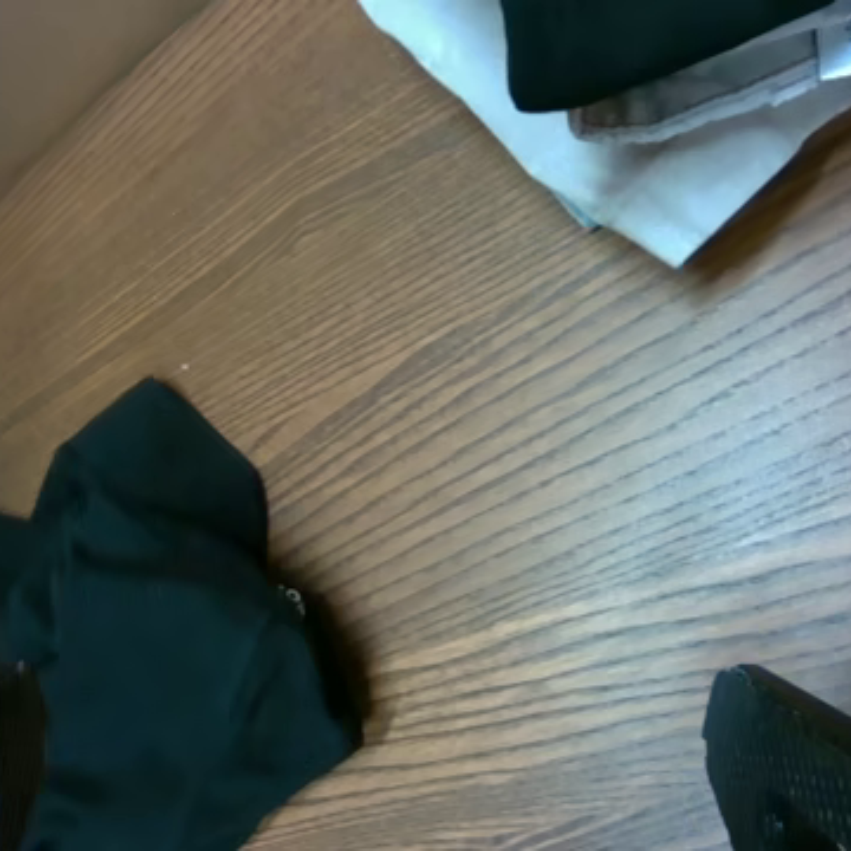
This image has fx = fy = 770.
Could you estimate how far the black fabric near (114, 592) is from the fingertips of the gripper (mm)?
281
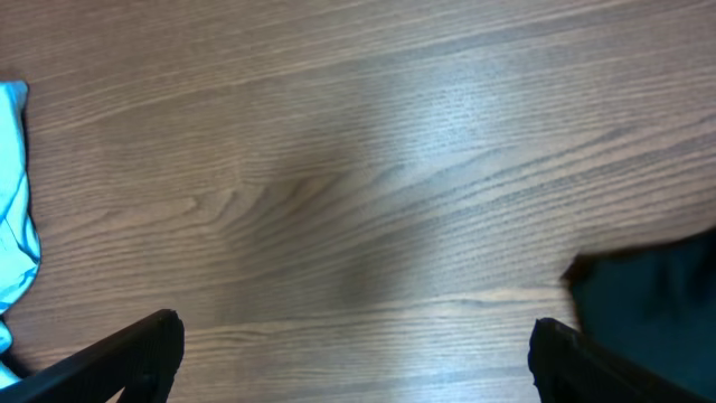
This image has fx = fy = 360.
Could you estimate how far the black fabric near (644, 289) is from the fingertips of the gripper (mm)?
319
